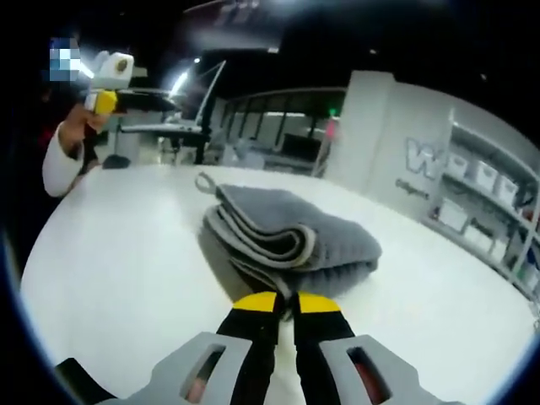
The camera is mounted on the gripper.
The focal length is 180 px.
I need the depth offset of the spot at [413, 104] relative to the spot at [375, 318], please. Reply in plain English.

Something like 161cm.

I need the depth offset of the spot at [341, 120] relative to the spot at [258, 323], please. Reply in plain English.

Something like 247cm.

I need the depth offset of the spot at [293, 99] relative to the spot at [338, 155], please. Reply in plain English.

Something like 118cm.

Let me know the depth of the spot at [383, 188]. Reply in plain English.

Depth: 230cm.

